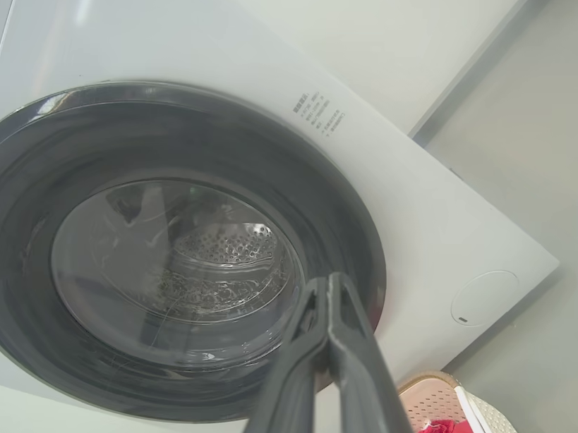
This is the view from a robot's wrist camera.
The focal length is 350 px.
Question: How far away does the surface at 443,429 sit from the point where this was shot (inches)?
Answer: about 18.2in

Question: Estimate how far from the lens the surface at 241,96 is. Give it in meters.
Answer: about 0.310m

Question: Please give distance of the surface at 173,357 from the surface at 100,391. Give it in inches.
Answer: about 3.8in

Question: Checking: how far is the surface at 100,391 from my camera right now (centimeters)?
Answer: about 44.1cm

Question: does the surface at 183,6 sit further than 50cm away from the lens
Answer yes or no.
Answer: no

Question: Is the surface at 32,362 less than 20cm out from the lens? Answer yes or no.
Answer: no

